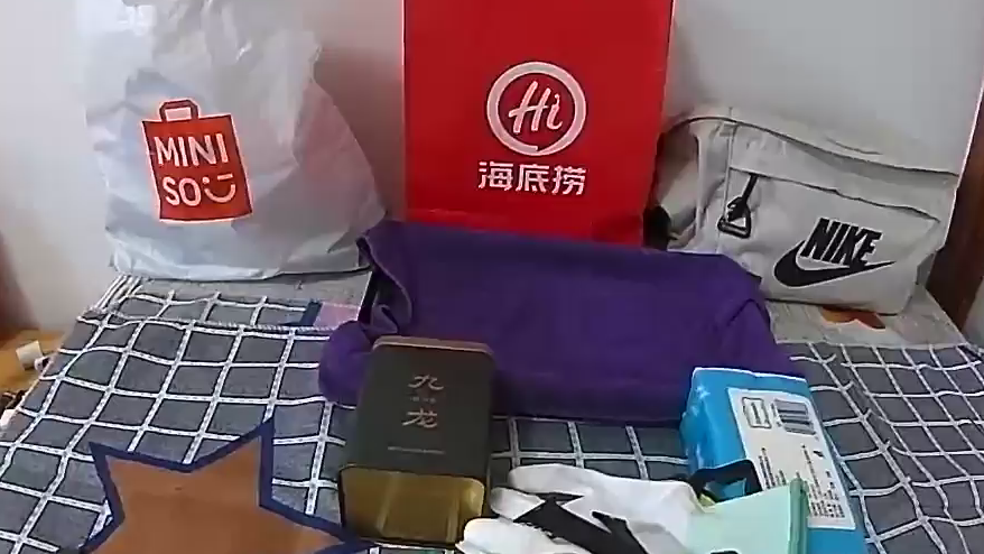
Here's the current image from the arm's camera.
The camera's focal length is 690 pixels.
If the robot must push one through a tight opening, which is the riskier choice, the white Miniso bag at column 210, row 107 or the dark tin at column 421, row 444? the white Miniso bag
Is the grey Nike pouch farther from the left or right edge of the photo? left
